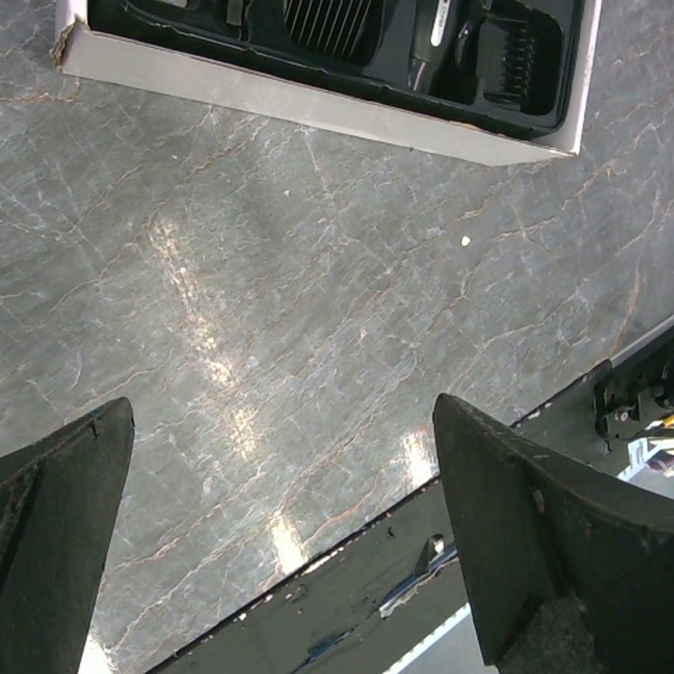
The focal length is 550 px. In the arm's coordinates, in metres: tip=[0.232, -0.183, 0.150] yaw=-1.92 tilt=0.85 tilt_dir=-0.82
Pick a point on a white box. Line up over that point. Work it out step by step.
White box: at (86, 52)
Where the gripper would land: (154, 339)
Offset right in the picture ≈ -0.031 m
Offset up in the picture ≈ 0.118 m
Picture right, in the arm's axes = (cos(yaw), sin(yaw)) = (cos(-1.92), sin(-1.92)) = (-0.342, -0.940)
Picture up, in the arm's axes = (-sin(yaw), cos(yaw)) = (0.940, -0.342)
Move = offset right × picture right + offset up × picture up = -0.031 × (-0.342, -0.940) + 0.118 × (0.940, -0.342) = (0.122, -0.011) m
Goal = tip + move = (0.232, -0.183) + (0.122, -0.011) = (0.354, -0.194) m
Distance to move = √(0.122² + (-0.011)²) = 0.122 m
Already lined up (within 0.02 m)? 0.122 ≥ 0.02, so no
